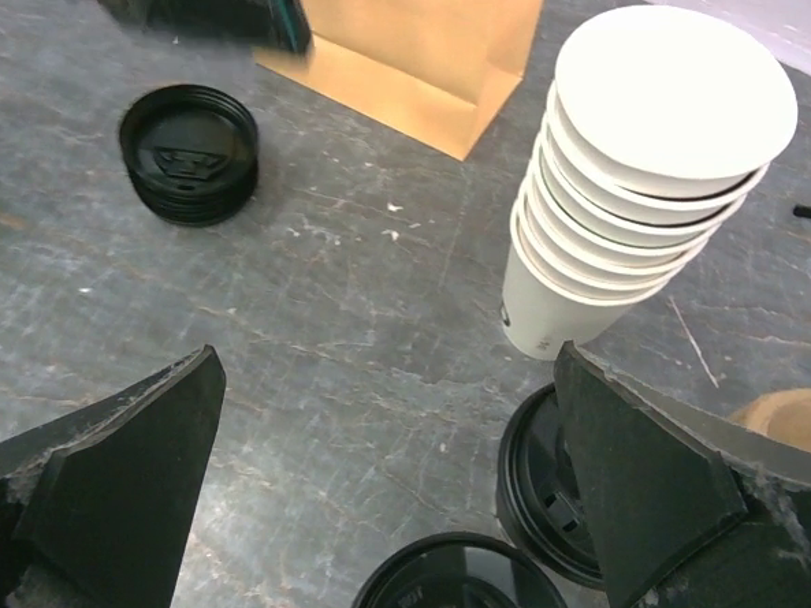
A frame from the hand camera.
Operator: How far is the round black lid near [189, 134] from where the picture was taken? A rough figure will do.
Robot: 42 centimetres
Operator: To pick up the round black lid near [189, 134], how wide is it across? A rough figure will do.
Robot: 9 centimetres
Operator: How much is the distance from the bag near [423, 26] to the round black lid near [189, 134]? A rough figure will do.
Robot: 18 centimetres
Operator: Give me the depth of the bag near [423, 26]. A rough figure will do.
Robot: 39 centimetres
